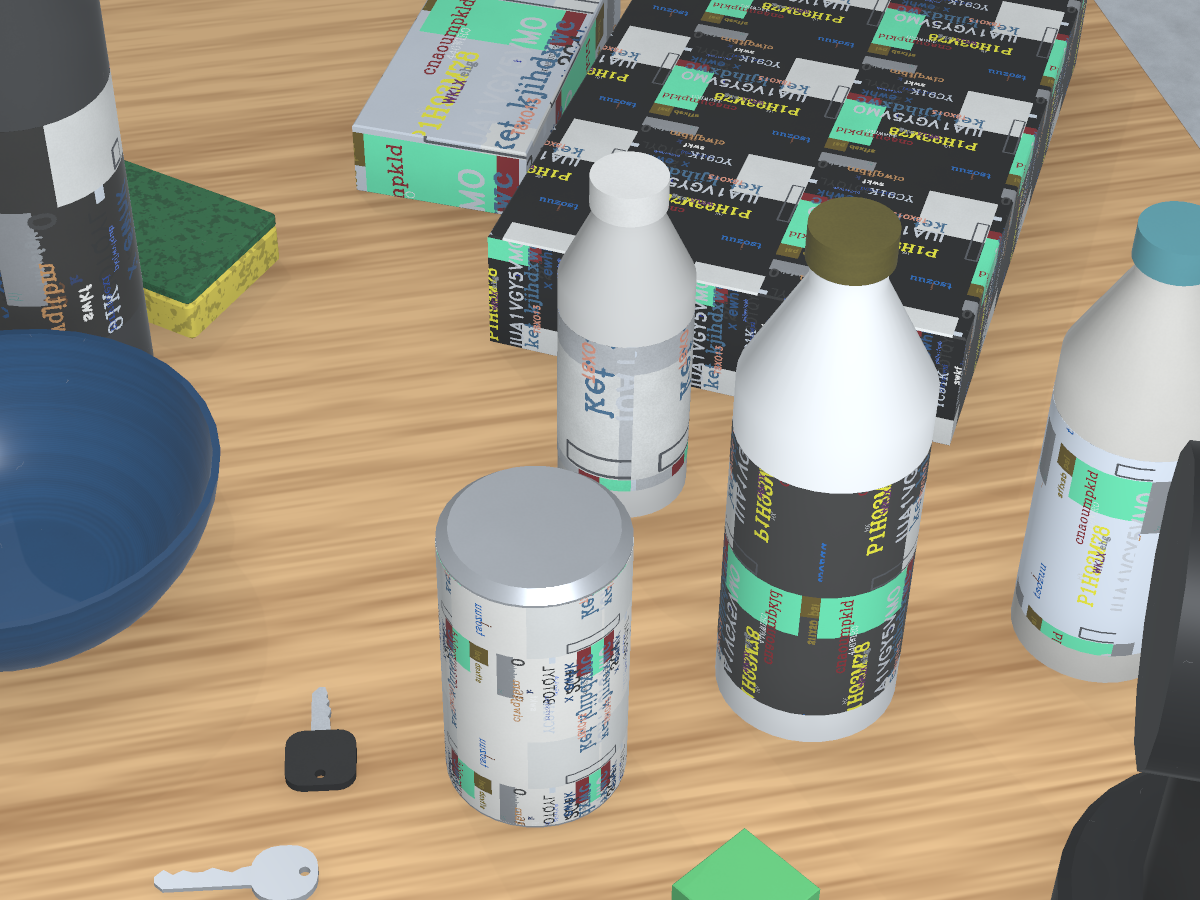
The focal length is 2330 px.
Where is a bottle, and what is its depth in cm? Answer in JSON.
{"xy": [626, 338], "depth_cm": 88.4}
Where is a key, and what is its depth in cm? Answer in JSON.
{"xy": [262, 876], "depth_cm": 81.0}
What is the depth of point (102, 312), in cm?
95.7
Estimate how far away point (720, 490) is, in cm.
96.1
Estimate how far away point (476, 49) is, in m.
1.132
